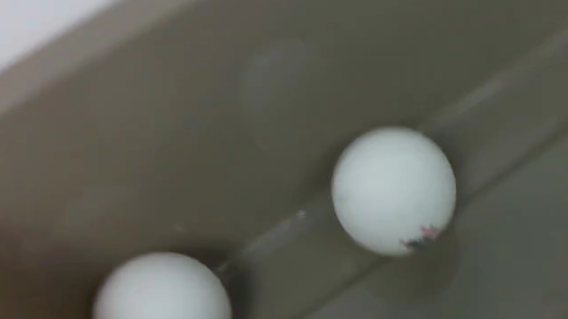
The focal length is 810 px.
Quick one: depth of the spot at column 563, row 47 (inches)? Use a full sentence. From the look of it, the spot at column 563, row 47 is 12.1 in from the camera.
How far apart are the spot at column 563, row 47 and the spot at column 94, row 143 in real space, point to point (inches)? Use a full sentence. Measured in 3D, the distance from the spot at column 563, row 47 to the spot at column 94, row 143 is 7.1 in.
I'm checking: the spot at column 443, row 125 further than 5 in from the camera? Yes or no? Yes
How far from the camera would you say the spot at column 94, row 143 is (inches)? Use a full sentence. The spot at column 94, row 143 lies at roughly 9.4 in from the camera.
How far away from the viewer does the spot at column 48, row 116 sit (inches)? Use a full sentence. Measured from the camera, the spot at column 48, row 116 is 8.9 in away.
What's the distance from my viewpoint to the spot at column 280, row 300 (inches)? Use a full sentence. The spot at column 280, row 300 has a depth from the camera of 10.8 in.
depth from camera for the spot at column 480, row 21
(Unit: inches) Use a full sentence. In this image, the depth of the spot at column 480, row 21 is roughly 11.2 in.
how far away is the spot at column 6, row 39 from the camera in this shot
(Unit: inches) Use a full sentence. The spot at column 6, row 39 appears at a camera distance of 9.1 in.
